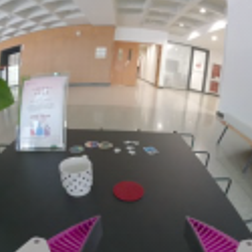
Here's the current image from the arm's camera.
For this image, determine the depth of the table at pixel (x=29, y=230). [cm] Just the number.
30.5
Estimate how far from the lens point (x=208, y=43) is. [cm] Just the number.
648.0
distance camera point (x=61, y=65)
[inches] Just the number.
281.0
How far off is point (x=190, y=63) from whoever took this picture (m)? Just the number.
7.109
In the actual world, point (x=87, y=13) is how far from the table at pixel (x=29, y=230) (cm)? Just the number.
634.1
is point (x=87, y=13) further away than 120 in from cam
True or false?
True
